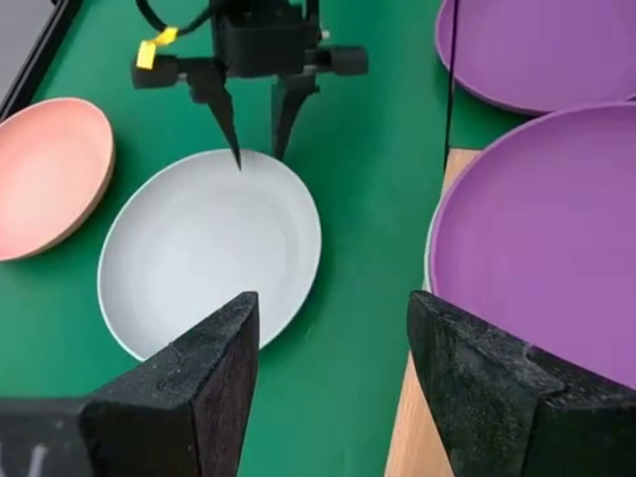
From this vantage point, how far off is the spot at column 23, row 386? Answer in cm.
35.4 cm.
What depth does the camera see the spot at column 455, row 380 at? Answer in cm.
Roughly 8.3 cm.
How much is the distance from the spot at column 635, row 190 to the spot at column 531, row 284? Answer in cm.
Around 8.1 cm, point to point.
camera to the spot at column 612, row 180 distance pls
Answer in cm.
Looks like 25.8 cm.
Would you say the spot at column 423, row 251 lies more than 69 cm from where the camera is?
No.
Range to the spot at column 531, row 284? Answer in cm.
Roughly 25.1 cm.
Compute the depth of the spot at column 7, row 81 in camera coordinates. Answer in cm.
Close to 199.1 cm.
